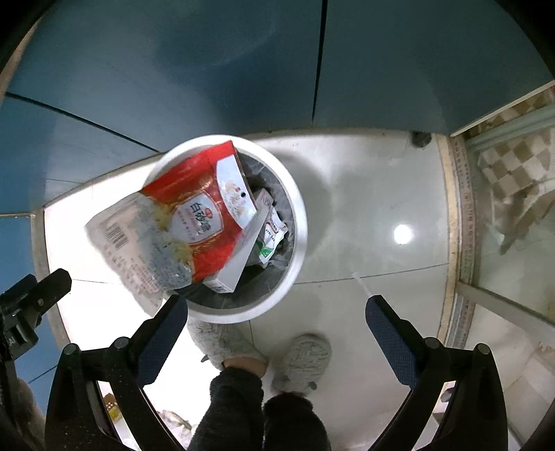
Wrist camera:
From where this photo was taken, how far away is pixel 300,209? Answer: Around 9.2in.
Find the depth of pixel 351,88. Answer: Around 9.5in.
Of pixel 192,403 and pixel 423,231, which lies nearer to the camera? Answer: Pixel 423,231.
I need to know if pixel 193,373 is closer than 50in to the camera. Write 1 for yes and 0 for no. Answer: 1
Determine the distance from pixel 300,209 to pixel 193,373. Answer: Around 26.6in.
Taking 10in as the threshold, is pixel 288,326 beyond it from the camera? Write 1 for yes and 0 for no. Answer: 1
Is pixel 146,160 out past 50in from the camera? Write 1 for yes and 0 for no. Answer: 0
